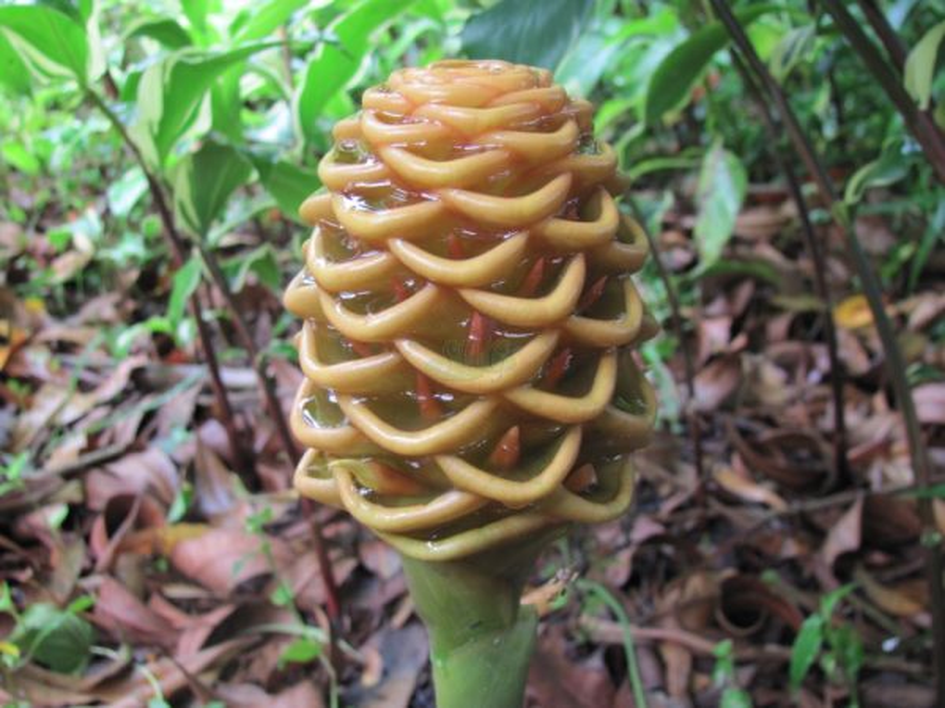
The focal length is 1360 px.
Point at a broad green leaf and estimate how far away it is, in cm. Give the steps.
Pixel: (178, 96)
Edges: (136, 142), (262, 43)
Size in pixels = √((262 - 136)² + (142 - 43)²) = 160 px
Actual size ≈ 10.0 cm
Depth = focal length × actual size / size in pixels = 1360 × 10.0 / 160 = 85.0 cm
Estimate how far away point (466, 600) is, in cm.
67.6
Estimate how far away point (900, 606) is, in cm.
97.5
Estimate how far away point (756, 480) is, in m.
1.14
